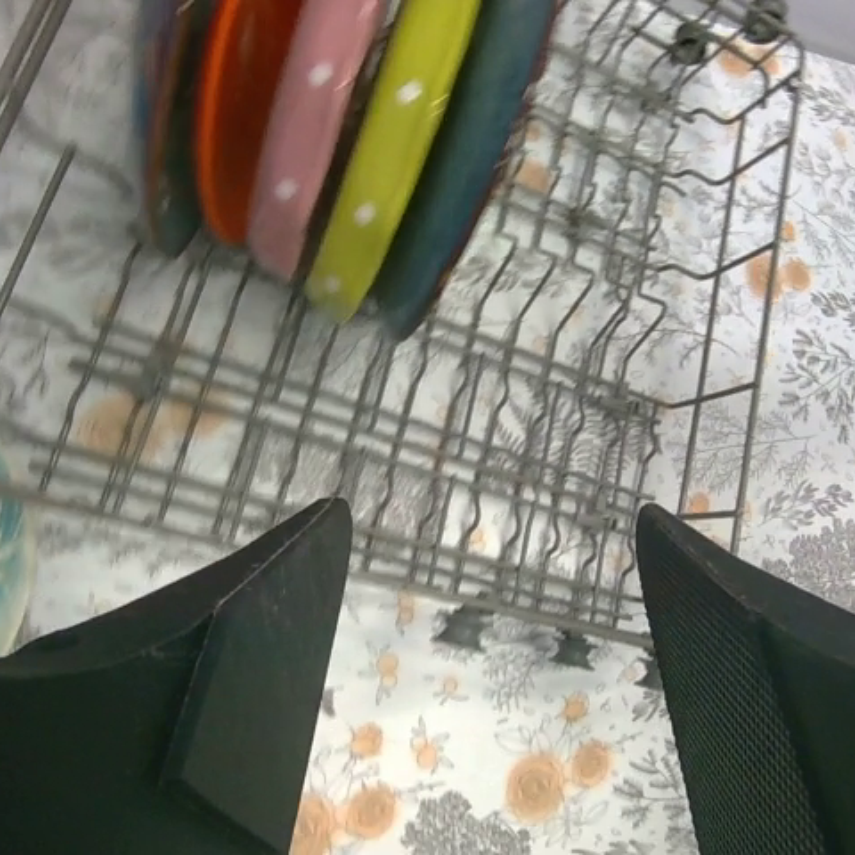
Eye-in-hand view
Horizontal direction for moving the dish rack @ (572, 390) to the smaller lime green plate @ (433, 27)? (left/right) left
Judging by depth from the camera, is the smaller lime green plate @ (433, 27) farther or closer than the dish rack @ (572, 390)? closer
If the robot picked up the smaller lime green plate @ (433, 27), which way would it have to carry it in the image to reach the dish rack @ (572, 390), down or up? down
